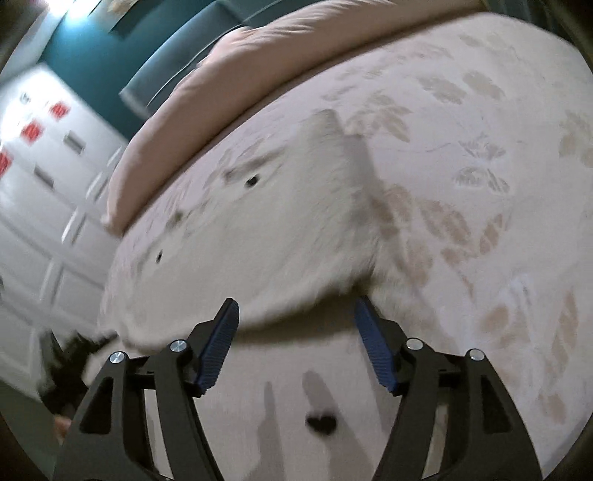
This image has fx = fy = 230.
Measured from the camera, is the point at x=167, y=249 farther than the point at x=190, y=251? Yes or no?
Yes.
What's the camera depth reading for the point at x=373, y=159? (in centimeters)
Approx. 19.0 cm.
From the viewpoint of this shot, is the point at x=480, y=295 under 6.3 cm away? Yes or no?
No.
Where along the depth axis is the point at x=456, y=313, counting from the camera? (in centimeters)
Approx. 10.0 cm.
What is the direct line distance between the point at x=119, y=324 and the point at x=485, y=181? (in centimeters)
Approx. 59.6 cm.
